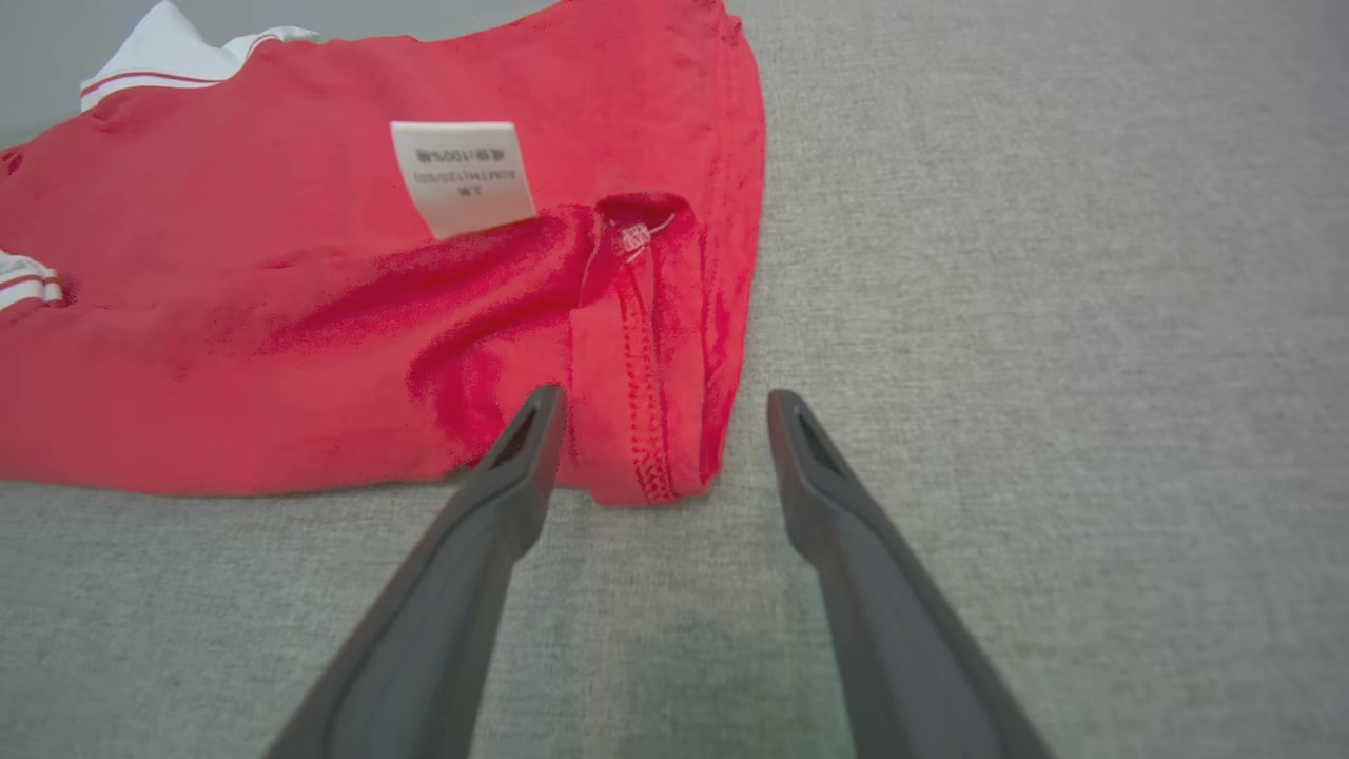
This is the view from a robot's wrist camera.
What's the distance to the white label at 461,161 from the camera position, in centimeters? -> 10.8 cm
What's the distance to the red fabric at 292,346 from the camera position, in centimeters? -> 15.1 cm
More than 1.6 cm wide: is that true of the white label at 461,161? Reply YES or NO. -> YES
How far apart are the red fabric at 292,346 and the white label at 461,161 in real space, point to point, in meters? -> 0.089 m
